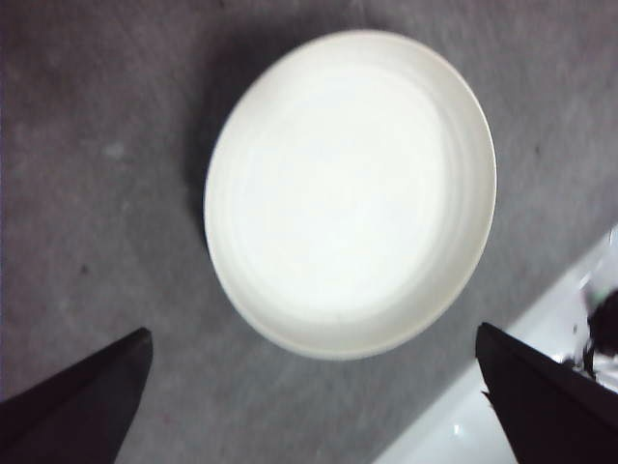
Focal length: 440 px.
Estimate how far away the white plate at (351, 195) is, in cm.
27.3
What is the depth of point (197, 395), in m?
0.28
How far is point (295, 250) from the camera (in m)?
0.29
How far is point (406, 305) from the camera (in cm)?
31.7
